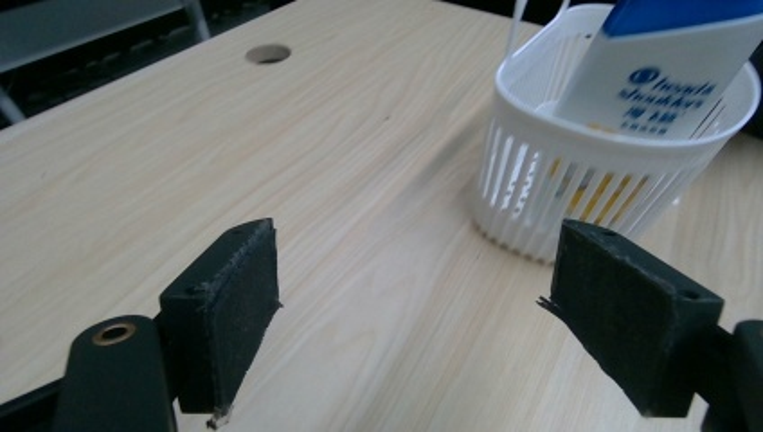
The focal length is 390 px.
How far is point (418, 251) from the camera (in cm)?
25.0
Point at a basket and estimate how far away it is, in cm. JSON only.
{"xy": [576, 180], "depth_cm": 18.8}
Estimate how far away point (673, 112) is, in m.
0.167
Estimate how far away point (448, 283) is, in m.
0.235
